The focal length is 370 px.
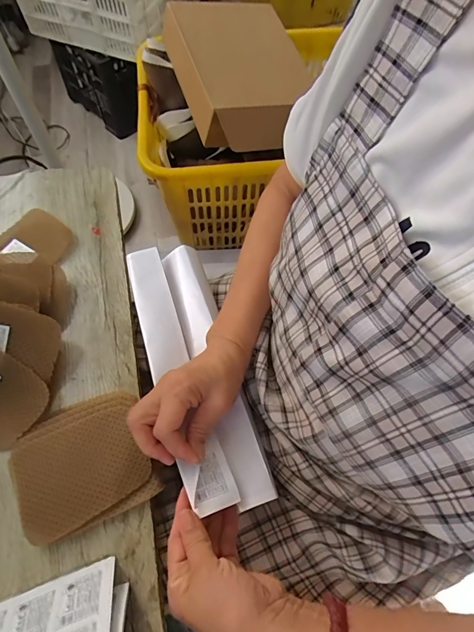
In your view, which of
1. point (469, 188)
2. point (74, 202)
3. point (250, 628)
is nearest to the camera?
point (469, 188)

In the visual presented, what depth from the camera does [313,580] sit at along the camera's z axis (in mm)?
385

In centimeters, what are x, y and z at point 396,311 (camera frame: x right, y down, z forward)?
(8.7, -0.3, 20.0)

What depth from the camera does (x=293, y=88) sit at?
1.151 meters

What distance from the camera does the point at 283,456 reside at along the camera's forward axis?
0.375 metres

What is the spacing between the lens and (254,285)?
0.396m

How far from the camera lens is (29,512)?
1.135 ft

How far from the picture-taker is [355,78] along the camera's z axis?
23.7cm

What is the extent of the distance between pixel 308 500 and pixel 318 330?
0.205m

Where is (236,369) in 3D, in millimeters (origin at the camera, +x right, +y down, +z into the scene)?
(-1, 53, 361)

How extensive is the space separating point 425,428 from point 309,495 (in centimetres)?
20.3

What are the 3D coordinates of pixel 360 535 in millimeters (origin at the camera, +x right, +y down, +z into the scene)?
(121, 214, 360)

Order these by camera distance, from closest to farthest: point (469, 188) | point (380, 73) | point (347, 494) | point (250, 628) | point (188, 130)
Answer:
point (469, 188) → point (380, 73) → point (250, 628) → point (347, 494) → point (188, 130)

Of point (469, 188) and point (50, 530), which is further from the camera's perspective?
point (50, 530)

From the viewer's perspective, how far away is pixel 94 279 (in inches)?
18.91

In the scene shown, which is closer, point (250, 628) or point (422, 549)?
point (250, 628)

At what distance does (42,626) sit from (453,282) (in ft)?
1.283

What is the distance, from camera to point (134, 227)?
1169mm

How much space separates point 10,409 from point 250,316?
0.272m

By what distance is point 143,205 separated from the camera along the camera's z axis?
1223 millimetres

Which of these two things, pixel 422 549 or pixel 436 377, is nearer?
pixel 436 377

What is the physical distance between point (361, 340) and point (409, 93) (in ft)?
0.467

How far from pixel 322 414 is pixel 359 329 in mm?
84
